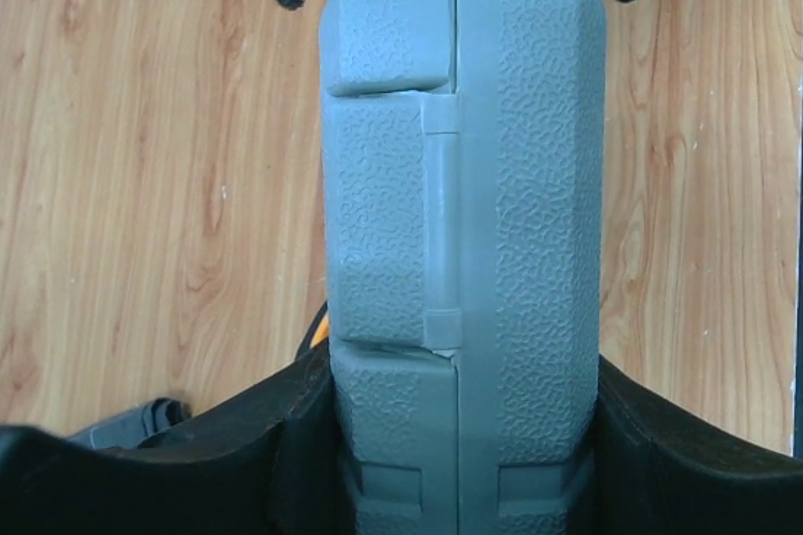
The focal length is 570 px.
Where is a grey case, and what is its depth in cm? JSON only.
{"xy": [464, 21], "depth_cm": 8.2}
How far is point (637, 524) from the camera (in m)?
0.068
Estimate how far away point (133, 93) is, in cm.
44.1
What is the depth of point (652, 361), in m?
0.277
